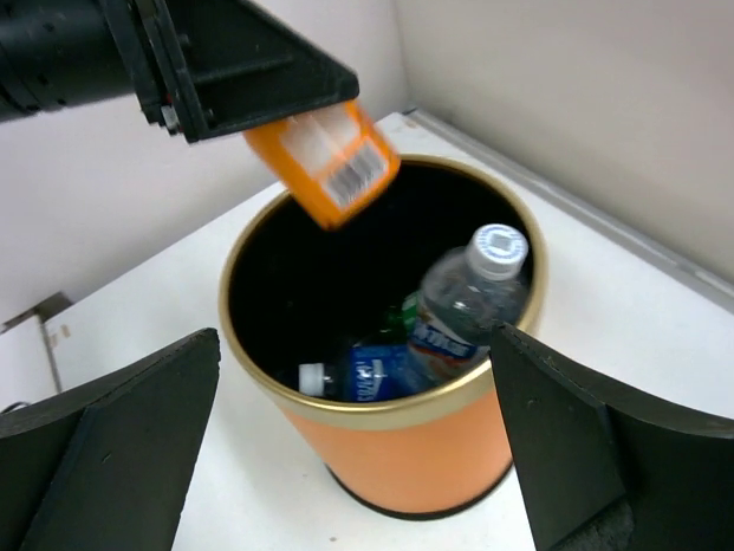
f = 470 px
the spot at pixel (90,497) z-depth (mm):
82
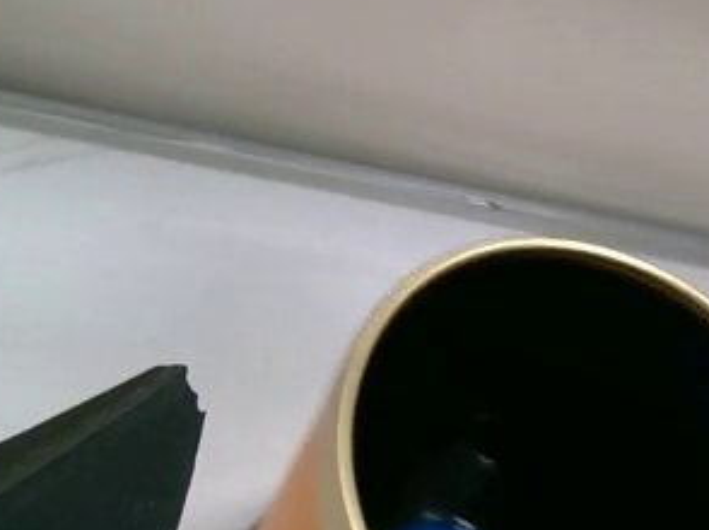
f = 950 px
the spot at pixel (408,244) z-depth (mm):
742
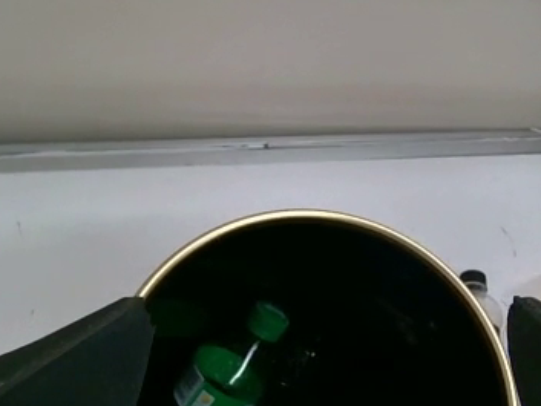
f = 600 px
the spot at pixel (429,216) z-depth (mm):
706
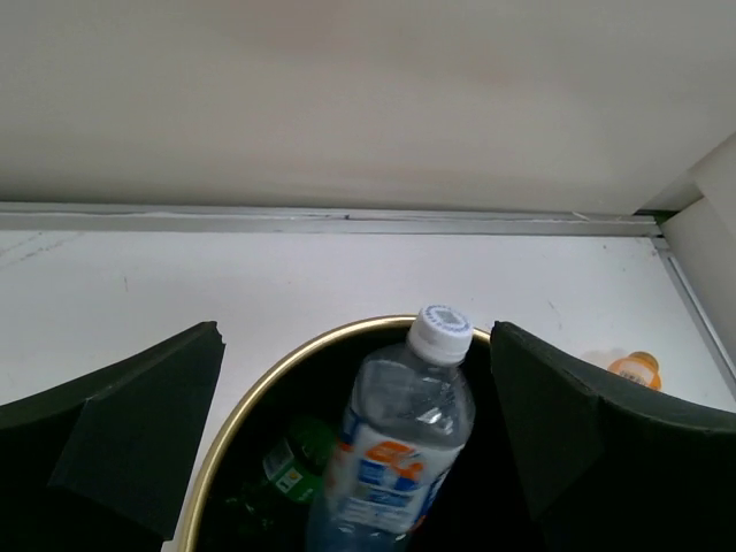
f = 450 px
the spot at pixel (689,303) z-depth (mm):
725
